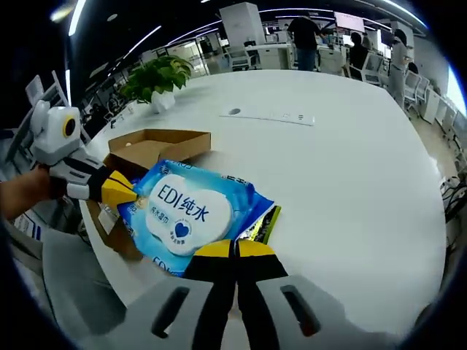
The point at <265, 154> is 0.0 inches above the work surface.
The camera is 8.9 inches above the work surface.
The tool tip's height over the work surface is 3.7 inches.
